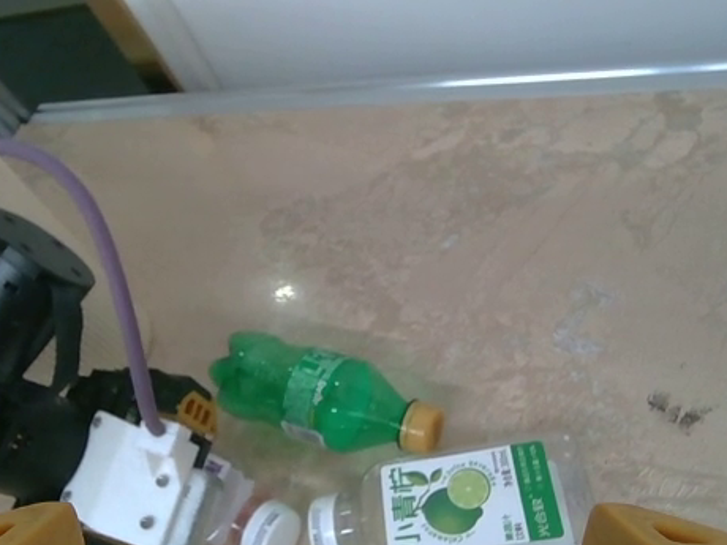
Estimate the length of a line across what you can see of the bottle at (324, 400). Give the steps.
True size ≈ 5.7 cm
Edge pixels: (311, 441), (341, 354)
Size in the image = sqrt((341 - 311)^2 + (441 - 354)^2) = 92 px
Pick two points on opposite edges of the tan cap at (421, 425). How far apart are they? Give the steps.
True size ≈ 3.0 cm
Edge pixels: (413, 452), (429, 404)
Size in the image = sqrt((429 - 413)^2 + (452 - 404)^2) = 51 px
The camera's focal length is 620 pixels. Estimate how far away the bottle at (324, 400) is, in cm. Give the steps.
Distance = focal length * true size / size in the image = 620 * 5.7 / 92 = 38.4 cm
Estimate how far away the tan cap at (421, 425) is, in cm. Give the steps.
Distance = focal length * true size / size in the image = 620 * 3.0 / 51 = 36.5 cm
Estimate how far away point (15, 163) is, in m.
0.784
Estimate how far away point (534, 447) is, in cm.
33.8
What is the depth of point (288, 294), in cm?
51.4
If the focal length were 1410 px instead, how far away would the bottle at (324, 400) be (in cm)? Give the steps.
Distance = focal length * true size / size in the image = 1410 * 5.7 / 92 = 87.4 cm
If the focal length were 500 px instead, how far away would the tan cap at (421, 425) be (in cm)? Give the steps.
Distance = focal length * true size / size in the image = 500 * 3.0 / 51 = 29.4 cm
